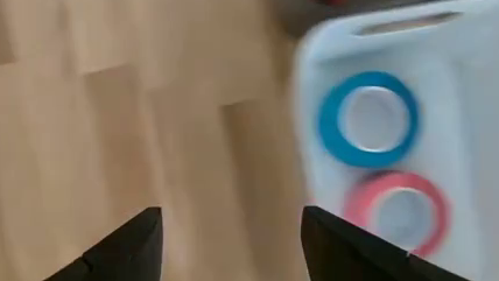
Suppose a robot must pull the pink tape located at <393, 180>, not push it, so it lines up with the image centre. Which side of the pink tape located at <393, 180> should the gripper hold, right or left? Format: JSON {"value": "left"}
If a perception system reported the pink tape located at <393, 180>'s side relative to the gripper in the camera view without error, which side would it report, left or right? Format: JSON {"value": "right"}
